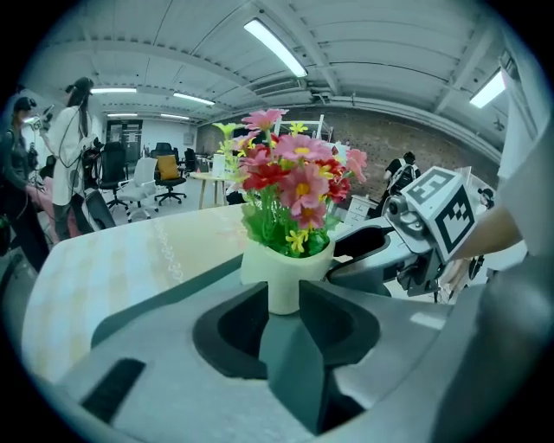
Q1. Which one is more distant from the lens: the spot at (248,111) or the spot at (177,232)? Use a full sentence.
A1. Depth comparison of the spot at (248,111) and the spot at (177,232): the farther is the spot at (248,111).

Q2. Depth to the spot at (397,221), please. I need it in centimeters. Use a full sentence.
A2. The depth of the spot at (397,221) is 14.4cm.

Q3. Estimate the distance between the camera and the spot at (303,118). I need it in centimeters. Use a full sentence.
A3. The depth of the spot at (303,118) is 273.3cm.

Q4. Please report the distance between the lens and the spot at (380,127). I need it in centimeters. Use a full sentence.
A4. The camera sees the spot at (380,127) at a depth of 190.0cm.

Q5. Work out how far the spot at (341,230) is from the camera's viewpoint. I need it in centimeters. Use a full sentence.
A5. In camera coordinates, the spot at (341,230) has a depth of 42.7cm.

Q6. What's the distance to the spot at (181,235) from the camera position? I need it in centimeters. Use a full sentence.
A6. Relative to the camera, the spot at (181,235) sits at a depth of 23.0cm.

